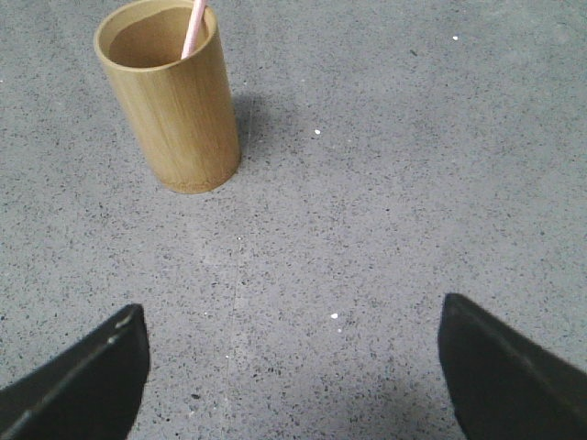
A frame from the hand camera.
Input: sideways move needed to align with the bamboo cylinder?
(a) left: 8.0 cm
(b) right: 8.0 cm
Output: (a) left: 8.0 cm
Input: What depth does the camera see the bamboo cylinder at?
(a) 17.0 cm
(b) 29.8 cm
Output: (b) 29.8 cm
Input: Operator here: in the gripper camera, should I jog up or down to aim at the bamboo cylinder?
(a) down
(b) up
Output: (b) up
